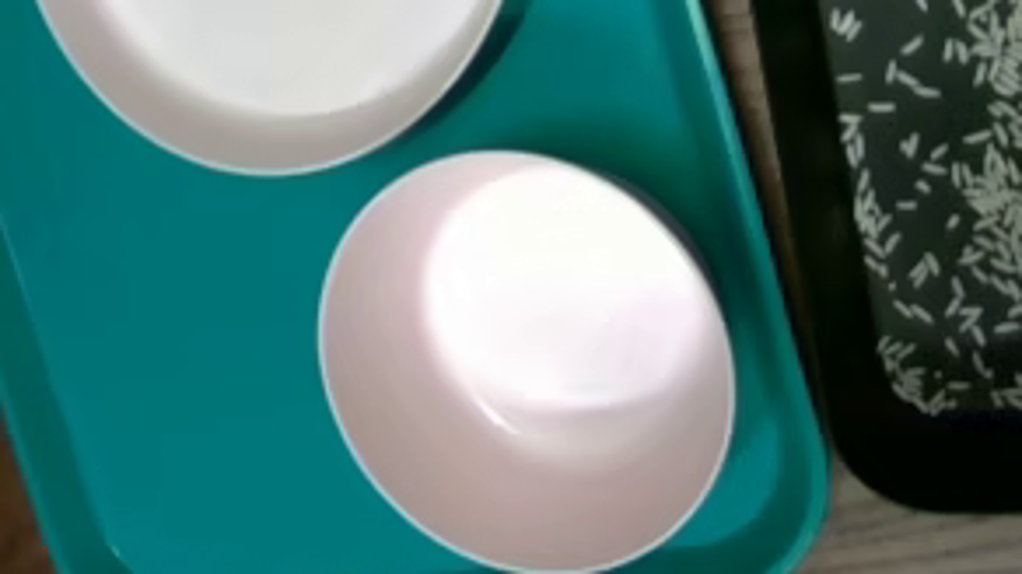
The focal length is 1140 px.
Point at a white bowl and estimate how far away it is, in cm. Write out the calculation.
Location: (523, 341)
Opposite edges: (430, 167), (625, 558)
Size in the image = √((625 - 430)² + (558 - 167)²) = 437 px
True size ≈ 12.5 cm
Distance = focal length · true size / size in the image = 1140 · 12.5 / 437 = 32.6 cm
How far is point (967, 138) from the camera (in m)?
0.295
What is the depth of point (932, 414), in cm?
31.2
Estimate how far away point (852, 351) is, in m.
0.314
